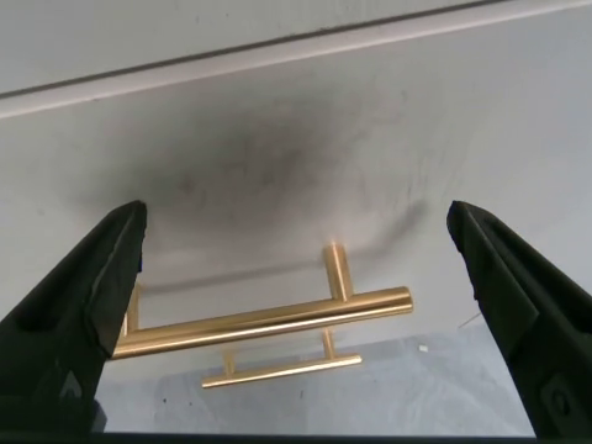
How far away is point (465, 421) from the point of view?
56.9 cm

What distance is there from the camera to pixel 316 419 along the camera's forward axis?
58.1 cm

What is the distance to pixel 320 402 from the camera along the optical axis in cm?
58.9

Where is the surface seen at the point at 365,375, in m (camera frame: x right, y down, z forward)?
(0.101, 0.225, 0.599)

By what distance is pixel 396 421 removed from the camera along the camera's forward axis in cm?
57.5

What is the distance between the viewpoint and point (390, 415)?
578mm

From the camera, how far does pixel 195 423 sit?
0.583m

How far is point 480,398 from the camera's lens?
0.580 metres

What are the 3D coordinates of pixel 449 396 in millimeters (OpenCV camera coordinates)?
(215, 247, 583)

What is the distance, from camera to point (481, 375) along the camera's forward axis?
0.592 metres

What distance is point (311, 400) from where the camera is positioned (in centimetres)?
59.1
